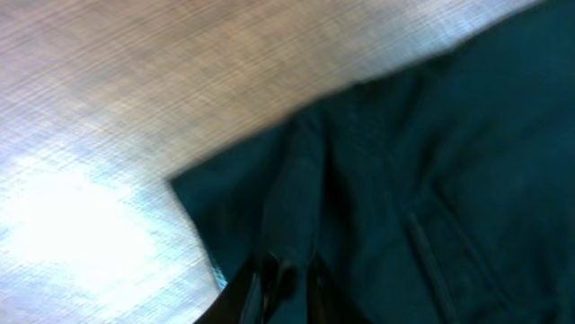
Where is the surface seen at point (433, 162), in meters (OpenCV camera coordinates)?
(0.070, 0.000, 0.141)

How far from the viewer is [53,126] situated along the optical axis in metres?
0.119

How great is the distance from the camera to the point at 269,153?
127 millimetres

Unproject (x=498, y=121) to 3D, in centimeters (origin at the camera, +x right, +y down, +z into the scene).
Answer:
(10.7, -2.1, 14.8)

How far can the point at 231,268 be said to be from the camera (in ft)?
0.415

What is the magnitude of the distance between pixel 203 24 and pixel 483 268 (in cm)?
17.9

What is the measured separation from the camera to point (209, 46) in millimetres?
127

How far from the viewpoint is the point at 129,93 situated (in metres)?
0.123

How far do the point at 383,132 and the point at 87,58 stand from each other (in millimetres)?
131

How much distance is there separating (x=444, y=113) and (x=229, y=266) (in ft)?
0.404

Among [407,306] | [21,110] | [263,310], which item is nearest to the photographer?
[263,310]

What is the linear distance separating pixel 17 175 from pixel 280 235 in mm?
110

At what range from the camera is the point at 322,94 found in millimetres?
135

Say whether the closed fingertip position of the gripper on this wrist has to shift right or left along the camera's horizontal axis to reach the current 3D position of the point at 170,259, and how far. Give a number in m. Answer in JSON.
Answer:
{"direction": "left", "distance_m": 0.051}

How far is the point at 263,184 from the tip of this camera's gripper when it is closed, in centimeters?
4.1

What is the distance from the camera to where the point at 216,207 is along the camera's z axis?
12.6cm

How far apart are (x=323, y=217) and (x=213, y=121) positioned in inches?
2.55

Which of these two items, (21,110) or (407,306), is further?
(407,306)

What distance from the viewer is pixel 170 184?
12.6 centimetres

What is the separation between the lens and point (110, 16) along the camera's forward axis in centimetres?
12.1

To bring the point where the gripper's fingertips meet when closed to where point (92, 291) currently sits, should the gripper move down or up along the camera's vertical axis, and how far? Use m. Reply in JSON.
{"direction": "down", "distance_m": 0.021}

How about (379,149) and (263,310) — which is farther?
(379,149)

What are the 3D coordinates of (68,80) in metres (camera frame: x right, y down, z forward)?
(-0.090, -0.034, 0.119)

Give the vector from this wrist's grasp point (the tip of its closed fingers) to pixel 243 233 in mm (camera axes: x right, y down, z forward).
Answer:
(-19, -3, 31)

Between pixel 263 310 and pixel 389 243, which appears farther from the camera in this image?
pixel 389 243

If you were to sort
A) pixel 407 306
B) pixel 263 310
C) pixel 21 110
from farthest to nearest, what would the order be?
pixel 407 306 → pixel 21 110 → pixel 263 310

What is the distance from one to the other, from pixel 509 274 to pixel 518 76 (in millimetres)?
102
